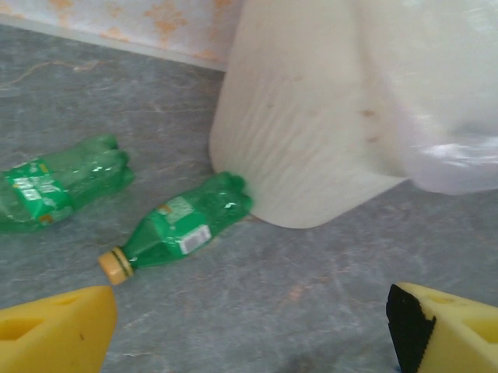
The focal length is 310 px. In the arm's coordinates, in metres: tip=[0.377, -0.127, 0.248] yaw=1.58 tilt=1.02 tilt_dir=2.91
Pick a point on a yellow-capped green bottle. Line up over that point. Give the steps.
Yellow-capped green bottle: at (183, 229)
Where the gripper would land: (163, 342)
Error right in the picture ≈ 0.000 m
Error up in the picture ≈ 0.092 m
Picture right, in the arm's axes = (cos(yaw), sin(yaw)) = (cos(1.58), sin(1.58)) = (-0.009, 1.000)
Picture up, in the arm's axes = (-sin(yaw), cos(yaw)) = (-1.000, -0.009)
Move = error right × picture right + error up × picture up = 0.000 × (-0.009, 1.000) + 0.092 × (-1.000, -0.009) = (-0.092, -0.001) m
Goal = tip + move = (0.377, -0.127) + (-0.092, -0.001) = (0.285, -0.128) m
Length of the move = √((-0.092)² + (-0.001)²) = 0.092 m
Lined up before the move (within 0.02 m)? 0.092 ≥ 0.02, so no
